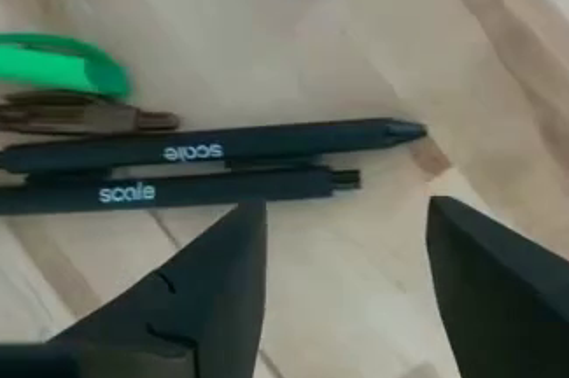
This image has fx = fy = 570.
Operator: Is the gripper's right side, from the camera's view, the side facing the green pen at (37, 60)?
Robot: no
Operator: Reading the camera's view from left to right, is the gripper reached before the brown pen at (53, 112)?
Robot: no
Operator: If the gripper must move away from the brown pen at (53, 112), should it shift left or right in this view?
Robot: right
